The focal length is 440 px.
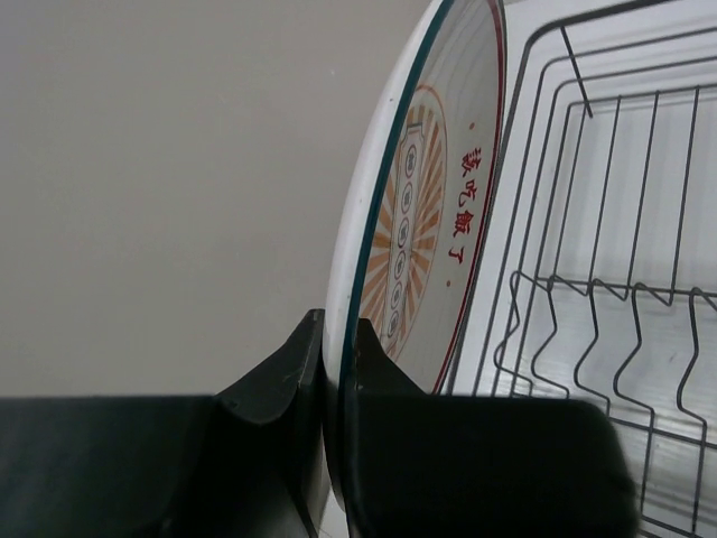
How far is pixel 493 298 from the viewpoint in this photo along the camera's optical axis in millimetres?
448

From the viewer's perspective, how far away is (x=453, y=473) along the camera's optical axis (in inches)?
1.20

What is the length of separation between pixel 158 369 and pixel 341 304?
0.980 ft

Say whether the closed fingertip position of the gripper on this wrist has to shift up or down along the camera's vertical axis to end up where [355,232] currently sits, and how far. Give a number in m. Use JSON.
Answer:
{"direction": "up", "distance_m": 0.025}

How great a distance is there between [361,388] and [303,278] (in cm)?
37.9

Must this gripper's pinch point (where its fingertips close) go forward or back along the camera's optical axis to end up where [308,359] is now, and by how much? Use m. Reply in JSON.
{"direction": "back", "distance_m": 0.051}

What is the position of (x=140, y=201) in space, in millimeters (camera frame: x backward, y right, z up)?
(-320, -159, 53)

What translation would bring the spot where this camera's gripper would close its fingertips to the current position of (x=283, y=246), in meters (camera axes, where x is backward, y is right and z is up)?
(-0.281, -0.067, 0.043)

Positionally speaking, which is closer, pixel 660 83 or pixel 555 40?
pixel 660 83

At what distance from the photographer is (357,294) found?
0.318 feet

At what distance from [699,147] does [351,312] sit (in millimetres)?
437

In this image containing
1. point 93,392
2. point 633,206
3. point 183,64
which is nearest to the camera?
point 93,392

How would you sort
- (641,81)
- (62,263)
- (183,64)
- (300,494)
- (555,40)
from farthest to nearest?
1. (555,40)
2. (641,81)
3. (183,64)
4. (62,263)
5. (300,494)

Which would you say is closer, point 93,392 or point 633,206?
point 93,392

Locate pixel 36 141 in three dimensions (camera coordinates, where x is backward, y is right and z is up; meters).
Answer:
(-0.267, -0.198, 0.081)

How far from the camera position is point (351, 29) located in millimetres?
474

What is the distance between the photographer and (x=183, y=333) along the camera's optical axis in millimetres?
357

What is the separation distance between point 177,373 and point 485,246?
0.325 metres

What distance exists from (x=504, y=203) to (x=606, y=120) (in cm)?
12.7

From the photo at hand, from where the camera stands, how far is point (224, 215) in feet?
1.234

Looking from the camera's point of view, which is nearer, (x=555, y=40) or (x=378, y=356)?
(x=378, y=356)

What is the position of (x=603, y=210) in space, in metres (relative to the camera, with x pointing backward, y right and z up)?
(-0.414, 0.232, 0.060)

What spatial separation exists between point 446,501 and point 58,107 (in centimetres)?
33.6

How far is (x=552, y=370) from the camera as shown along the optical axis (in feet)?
1.295

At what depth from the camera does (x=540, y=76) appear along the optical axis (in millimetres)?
476

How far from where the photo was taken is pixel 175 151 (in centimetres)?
33.6

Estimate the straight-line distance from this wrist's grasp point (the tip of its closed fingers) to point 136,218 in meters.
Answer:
0.237
